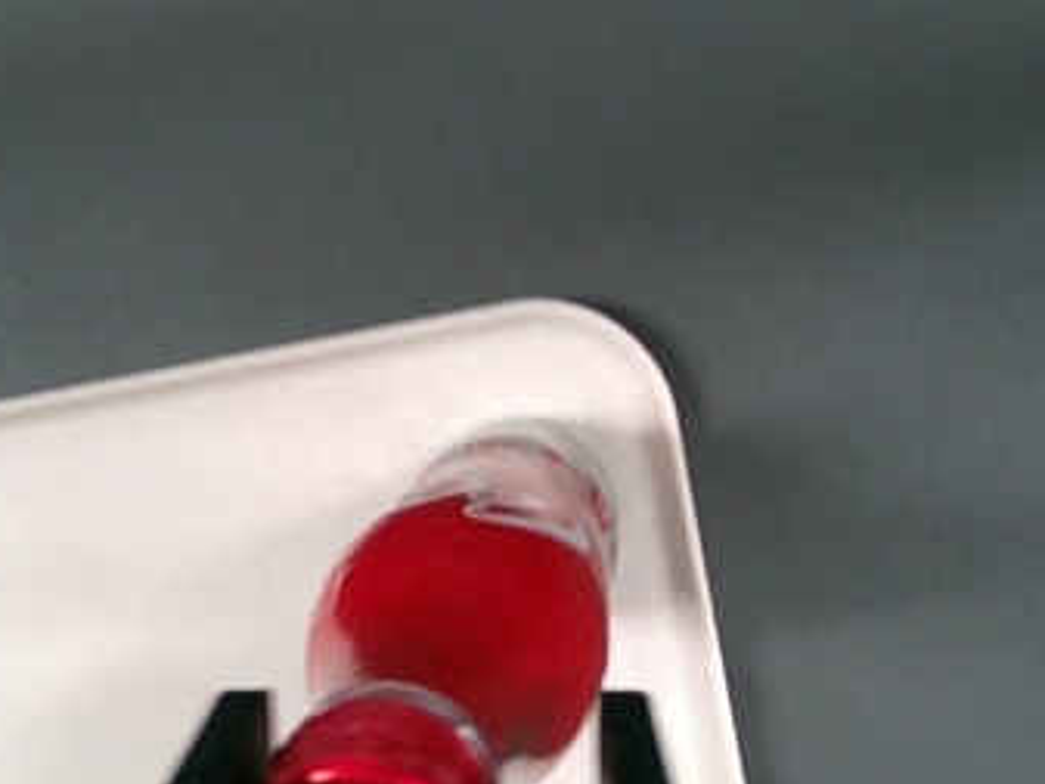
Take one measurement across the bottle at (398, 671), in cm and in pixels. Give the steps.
Physical span ≈ 4.0 cm
Edge pixels: (314, 616), (545, 767)
Span in pixels = √((545 − 314)² + (767 − 616)²) = 276 px
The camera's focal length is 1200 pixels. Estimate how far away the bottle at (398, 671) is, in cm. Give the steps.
Depth = focal length × physical span ÷ span in pixels = 1200 × 4.0 ÷ 276 = 17.4 cm
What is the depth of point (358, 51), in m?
0.307
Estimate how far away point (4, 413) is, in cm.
32.4
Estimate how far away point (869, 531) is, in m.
0.299
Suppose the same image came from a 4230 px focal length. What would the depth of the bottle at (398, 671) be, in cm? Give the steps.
Depth = focal length × physical span ÷ span in pixels = 4230 × 4.0 ÷ 276 = 61.3 cm
